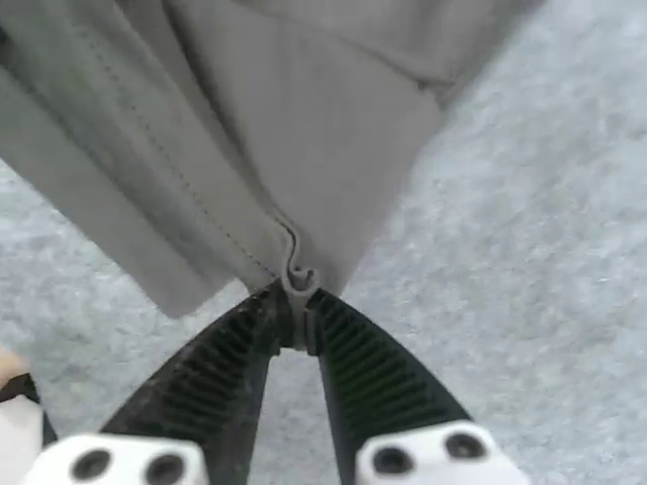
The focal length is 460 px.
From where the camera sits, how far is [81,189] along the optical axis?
136 millimetres

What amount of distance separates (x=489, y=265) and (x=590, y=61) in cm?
7.9

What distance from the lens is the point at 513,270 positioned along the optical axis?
0.183 meters

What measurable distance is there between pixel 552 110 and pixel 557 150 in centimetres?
1.5

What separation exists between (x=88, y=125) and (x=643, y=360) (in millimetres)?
252

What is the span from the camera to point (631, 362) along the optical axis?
0.709ft

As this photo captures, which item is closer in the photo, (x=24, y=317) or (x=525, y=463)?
(x=24, y=317)

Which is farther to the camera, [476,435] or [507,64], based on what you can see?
[507,64]

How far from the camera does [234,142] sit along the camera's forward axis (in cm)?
14.2

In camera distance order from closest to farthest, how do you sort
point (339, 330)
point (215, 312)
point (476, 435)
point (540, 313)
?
1. point (476, 435)
2. point (339, 330)
3. point (215, 312)
4. point (540, 313)

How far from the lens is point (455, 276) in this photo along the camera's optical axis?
0.179m

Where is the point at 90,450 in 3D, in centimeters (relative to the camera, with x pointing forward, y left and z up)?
(7.3, 3.6, -3.4)

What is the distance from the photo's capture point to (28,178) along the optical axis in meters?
0.133

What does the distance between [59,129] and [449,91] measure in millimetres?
118

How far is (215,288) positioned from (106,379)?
0.184 feet

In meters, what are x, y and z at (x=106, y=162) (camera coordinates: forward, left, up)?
(0.135, 0.062, 0.022)

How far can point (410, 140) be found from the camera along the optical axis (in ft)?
0.492

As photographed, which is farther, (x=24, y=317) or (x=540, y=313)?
(x=540, y=313)

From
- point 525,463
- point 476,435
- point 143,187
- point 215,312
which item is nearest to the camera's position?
point 476,435

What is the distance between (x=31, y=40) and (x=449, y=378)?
19.0 cm

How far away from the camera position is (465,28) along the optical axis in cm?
14.0

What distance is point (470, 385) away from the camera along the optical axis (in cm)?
20.3

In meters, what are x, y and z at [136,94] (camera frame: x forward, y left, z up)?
(0.128, 0.050, 0.039)
